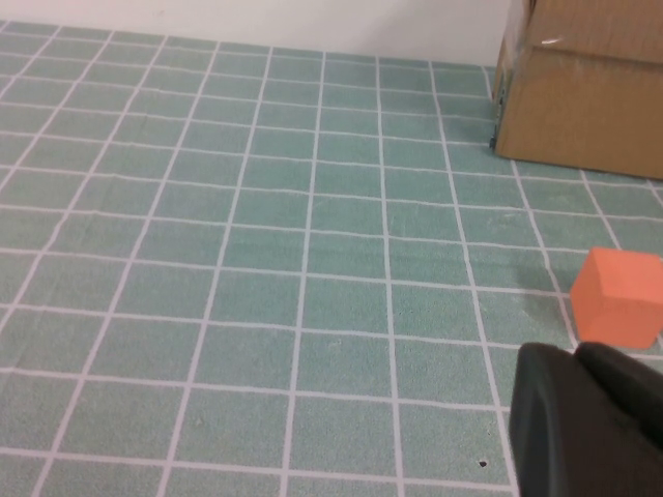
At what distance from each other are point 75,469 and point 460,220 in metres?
0.268

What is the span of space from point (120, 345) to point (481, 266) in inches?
8.23

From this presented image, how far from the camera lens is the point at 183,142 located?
1.509 ft

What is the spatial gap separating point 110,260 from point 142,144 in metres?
0.126

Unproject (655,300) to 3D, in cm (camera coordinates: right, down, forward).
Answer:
(16.1, 1.9, 31.2)

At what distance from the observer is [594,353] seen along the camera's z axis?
10.5cm

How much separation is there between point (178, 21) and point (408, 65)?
0.712 feet

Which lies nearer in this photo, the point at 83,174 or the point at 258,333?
the point at 258,333

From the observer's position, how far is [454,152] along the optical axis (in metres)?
0.477

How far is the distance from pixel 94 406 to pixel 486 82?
440 mm

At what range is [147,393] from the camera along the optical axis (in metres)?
0.294

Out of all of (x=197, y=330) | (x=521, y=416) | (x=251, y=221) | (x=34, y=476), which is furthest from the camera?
(x=251, y=221)

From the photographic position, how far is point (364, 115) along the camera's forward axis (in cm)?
51.1

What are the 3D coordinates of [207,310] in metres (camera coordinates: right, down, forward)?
(-0.064, 0.026, 0.336)

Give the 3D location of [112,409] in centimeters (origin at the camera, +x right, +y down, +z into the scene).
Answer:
(-9.8, 6.7, 28.7)

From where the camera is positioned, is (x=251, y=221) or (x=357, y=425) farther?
(x=251, y=221)

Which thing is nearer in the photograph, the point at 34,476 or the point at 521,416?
the point at 521,416

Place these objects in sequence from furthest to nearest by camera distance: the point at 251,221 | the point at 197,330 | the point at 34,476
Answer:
the point at 251,221 → the point at 197,330 → the point at 34,476

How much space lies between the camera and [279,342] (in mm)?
322

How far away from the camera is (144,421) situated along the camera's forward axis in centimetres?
28.3

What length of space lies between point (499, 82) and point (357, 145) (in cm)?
13.6

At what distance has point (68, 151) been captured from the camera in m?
0.441

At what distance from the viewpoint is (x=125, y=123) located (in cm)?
47.3
